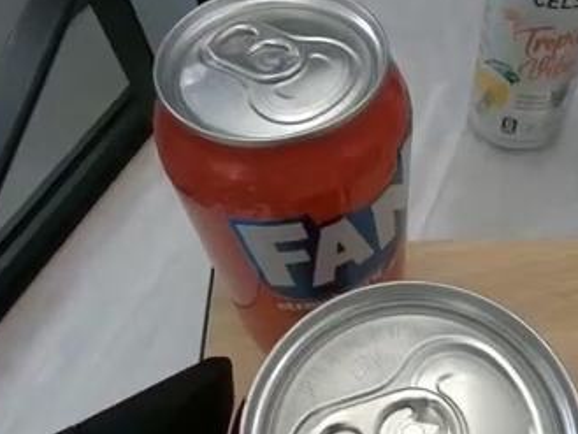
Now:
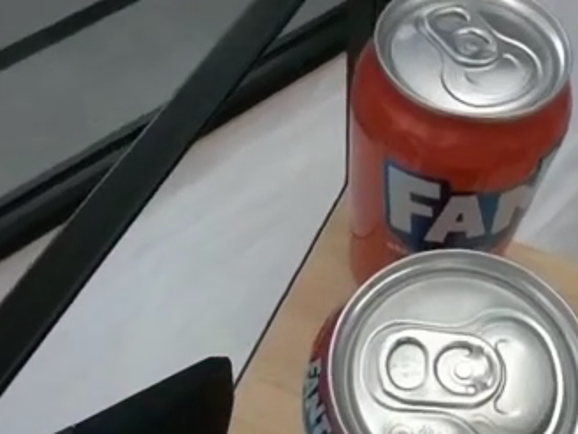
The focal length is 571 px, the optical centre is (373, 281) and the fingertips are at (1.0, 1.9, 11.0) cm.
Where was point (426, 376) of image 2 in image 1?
out of view
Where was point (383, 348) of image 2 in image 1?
out of view
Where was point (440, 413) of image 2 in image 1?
out of view
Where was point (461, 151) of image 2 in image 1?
[307, 178]
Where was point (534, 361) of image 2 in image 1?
[489, 383]
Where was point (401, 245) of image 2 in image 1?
[292, 301]
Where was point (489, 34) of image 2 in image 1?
[285, 40]
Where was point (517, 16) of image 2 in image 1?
[307, 11]
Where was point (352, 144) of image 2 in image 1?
[192, 216]
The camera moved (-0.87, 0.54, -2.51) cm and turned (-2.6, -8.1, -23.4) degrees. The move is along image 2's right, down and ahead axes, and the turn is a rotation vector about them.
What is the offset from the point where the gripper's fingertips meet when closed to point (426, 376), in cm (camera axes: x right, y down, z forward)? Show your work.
In image 1: out of view, so can't triangulate
Depth: about 11.4 cm
Right of the camera = (x - centre x) * depth / focal length = (426 - 373) * 11.4 / 571 = 1.1 cm
Down from the camera = (y - centre y) * depth / focal length = (376 - 281) * 11.4 / 571 = 1.9 cm
Offset = (right, down, depth) - fingertips = (1.1, 1.9, 11.4) - (1.0, 1.9, 11.0) = (0.1, 0.0, 0.4) cm
Between the fingers? yes
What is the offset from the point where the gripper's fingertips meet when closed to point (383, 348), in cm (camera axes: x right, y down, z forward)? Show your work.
In image 1: out of view, so can't triangulate
Depth: about 11.6 cm
Right of the camera = (x - centre x) * depth / focal length = (383 - 373) * 11.6 / 571 = 0.2 cm
Down from the camera = (y - centre y) * depth / focal length = (348 - 281) * 11.6 / 571 = 1.4 cm
Offset = (right, down, depth) - fingertips = (0.2, 1.4, 11.6) - (1.0, 1.9, 11.0) = (-0.8, -0.5, 0.6) cm
Between the fingers? maybe
